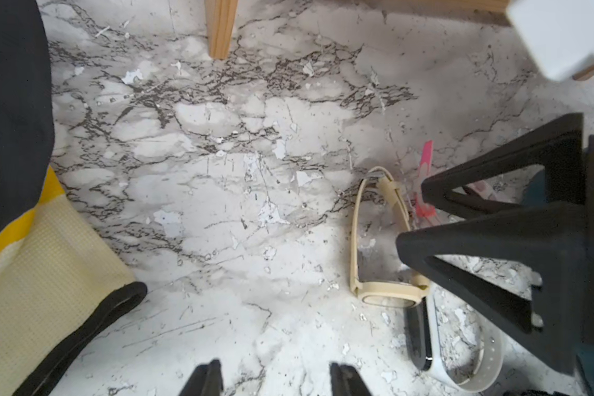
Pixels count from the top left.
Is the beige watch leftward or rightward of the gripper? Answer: Right.
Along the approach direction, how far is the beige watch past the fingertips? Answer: 8.2 centimeters.
